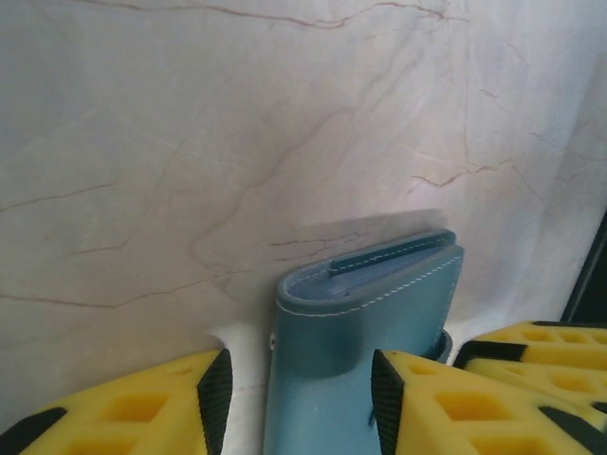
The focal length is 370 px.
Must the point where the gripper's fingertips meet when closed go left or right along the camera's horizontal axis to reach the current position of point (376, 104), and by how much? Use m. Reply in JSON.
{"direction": "right", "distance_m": 0.019}

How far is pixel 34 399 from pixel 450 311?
0.524ft

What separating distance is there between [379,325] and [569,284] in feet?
1.00

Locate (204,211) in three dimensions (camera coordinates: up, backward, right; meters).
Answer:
(0.003, -0.075, -0.019)

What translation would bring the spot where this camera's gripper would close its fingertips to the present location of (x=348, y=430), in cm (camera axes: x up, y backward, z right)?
(-2.5, -1.7, 1.4)

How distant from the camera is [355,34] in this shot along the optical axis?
8.3 cm

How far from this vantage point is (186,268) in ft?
0.25

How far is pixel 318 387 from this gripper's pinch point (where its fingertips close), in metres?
0.007

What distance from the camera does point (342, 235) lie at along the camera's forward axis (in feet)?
0.34

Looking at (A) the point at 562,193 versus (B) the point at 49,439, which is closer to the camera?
(B) the point at 49,439

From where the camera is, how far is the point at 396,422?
7.2 centimetres

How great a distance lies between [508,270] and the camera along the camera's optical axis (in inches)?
8.04

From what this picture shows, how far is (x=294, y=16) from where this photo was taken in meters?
0.07

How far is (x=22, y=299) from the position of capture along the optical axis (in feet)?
0.20

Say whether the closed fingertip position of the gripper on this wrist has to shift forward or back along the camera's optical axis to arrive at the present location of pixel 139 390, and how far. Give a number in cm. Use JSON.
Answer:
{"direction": "back", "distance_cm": 2.4}

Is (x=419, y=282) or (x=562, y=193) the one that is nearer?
(x=419, y=282)

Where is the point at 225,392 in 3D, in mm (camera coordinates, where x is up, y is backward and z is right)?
(-39, -87, -17)

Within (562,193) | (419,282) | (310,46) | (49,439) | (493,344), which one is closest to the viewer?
(49,439)

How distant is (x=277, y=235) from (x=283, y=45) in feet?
0.14

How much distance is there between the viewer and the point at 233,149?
0.07 m

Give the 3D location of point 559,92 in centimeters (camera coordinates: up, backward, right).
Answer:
(6.0, -16.3, 11.6)

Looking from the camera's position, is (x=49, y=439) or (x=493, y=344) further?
(x=493, y=344)

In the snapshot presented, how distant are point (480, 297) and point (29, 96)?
0.20 metres

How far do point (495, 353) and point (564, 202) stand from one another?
0.466ft

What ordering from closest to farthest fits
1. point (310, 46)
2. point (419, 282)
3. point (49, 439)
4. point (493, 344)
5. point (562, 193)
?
point (49, 439), point (310, 46), point (419, 282), point (493, 344), point (562, 193)

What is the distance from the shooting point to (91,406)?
0.205 feet

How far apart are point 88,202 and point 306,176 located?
0.153 feet
